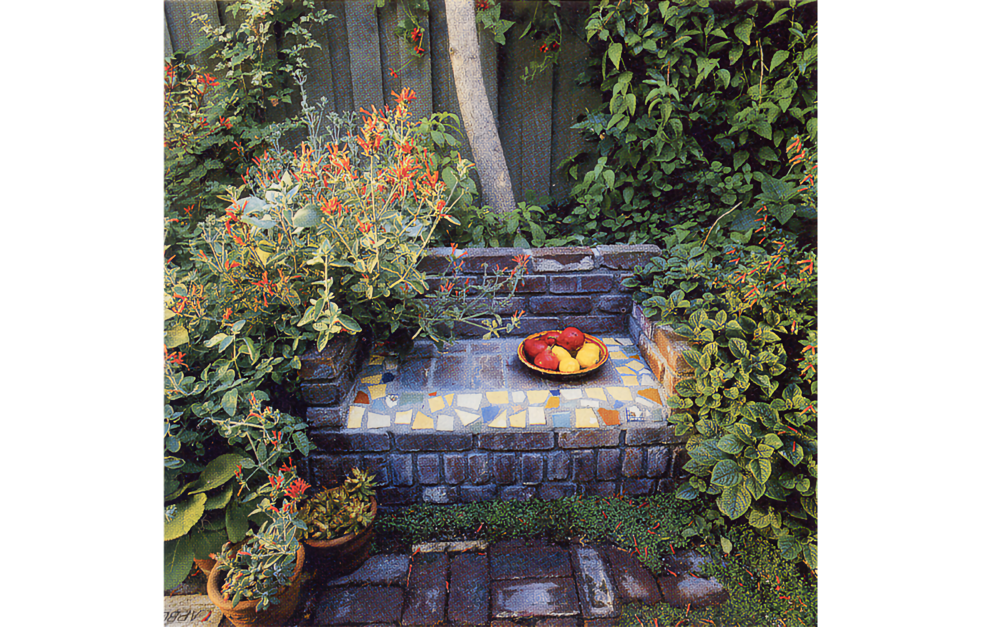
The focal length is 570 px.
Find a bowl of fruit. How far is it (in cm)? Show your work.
Location: (563, 353)
Endpoints: (518, 352), (608, 354)
Size in the image = √((608 - 518)² + (354 - 352)²) = 90 px
Real size ≈ 24.4 cm
Distance from the camera = focal length · real size / size in the image = 570 · 24.4 / 90 = 154.5 cm
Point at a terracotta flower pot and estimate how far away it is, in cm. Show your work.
Location: (342, 550)
Endpoints: (316, 568), (376, 515)
Size in the image = √((376 - 316)² + (568 - 515)²) = 80 px
Real size ≈ 17.8 cm
Distance from the camera = focal length · real size / size in the image = 570 · 17.8 / 80 = 126.8 cm
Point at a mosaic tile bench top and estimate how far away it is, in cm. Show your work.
Location: (499, 391)
Endpoints: (355, 394), (664, 391)
Size in the image = √((664 - 355)² + (394 - 391)²) = 309 px
Real size ≈ 79.7 cm
Distance from the camera = focal length · real size / size in the image = 570 · 79.7 / 309 = 147.0 cm
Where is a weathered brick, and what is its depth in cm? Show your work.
Location: (433, 441)
Endpoints: (385, 440), (473, 441)
Size in the image = √((473 - 385)² + (441 - 440)²) = 88 px
Real size ≈ 20.9 cm
Distance from the camera = focal length · real size / size in the image = 570 · 20.9 / 88 = 135.4 cm
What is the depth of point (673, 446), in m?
1.386
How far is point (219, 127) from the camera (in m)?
1.928
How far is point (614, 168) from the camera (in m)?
1.981
